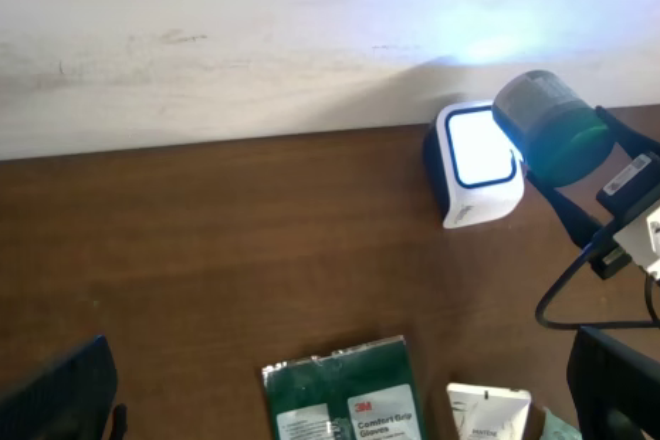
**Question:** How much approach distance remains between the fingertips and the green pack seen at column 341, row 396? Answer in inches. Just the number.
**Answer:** 9.4

